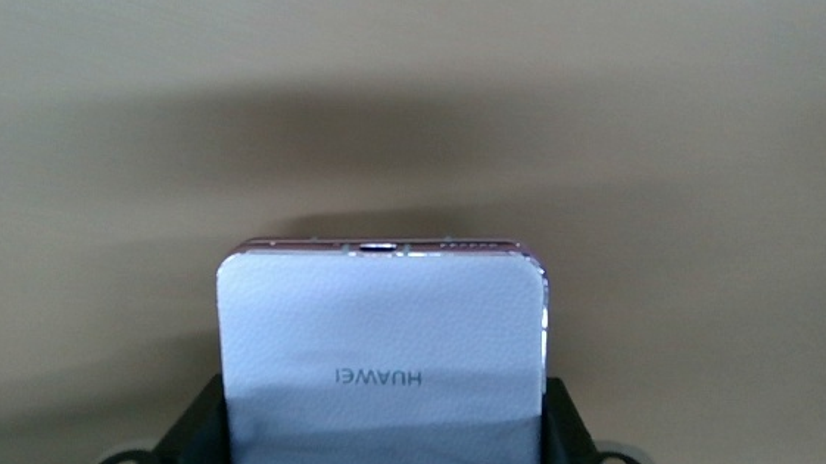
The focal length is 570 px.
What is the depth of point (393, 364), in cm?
12.7
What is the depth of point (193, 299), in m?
0.18
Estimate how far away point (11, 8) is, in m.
0.15
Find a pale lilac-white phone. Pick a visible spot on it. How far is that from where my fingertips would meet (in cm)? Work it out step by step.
Where the fingertips would meet: at (386, 396), depth ≈ 16.4 cm
Pale lilac-white phone: at (383, 361), depth ≈ 12.7 cm
Forward = object depth − fingertip depth = 12.7 − 16.4 = -3.7 cm
Right of the fingertips ≈ 0.2 cm
Down from the fingertips ≈ -2.2 cm
Straight-line distance = √(forward² + right² + down²) = √((-3.7)² + 0.2² + (-2.2)²) = 4.3 cm
